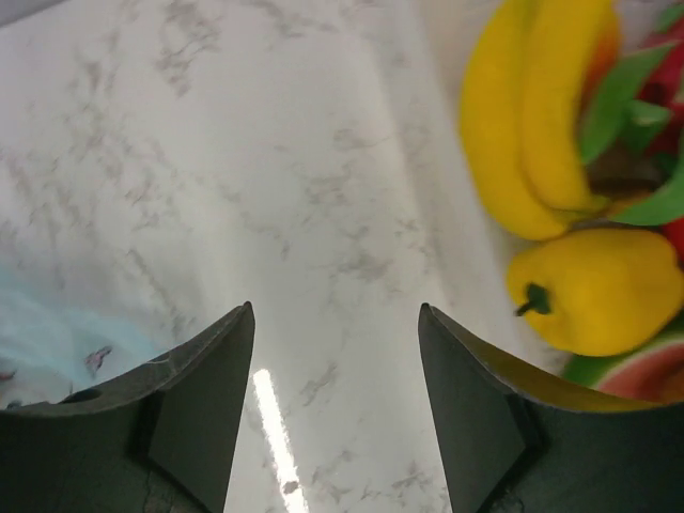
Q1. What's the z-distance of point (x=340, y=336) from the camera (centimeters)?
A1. 31.8

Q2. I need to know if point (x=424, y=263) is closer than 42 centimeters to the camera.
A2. Yes.

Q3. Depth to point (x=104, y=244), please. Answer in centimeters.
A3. 36.0

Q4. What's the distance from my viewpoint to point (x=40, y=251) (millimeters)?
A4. 369

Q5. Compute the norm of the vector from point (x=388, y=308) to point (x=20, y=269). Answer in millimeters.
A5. 329

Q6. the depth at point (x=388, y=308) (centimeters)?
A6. 31.5

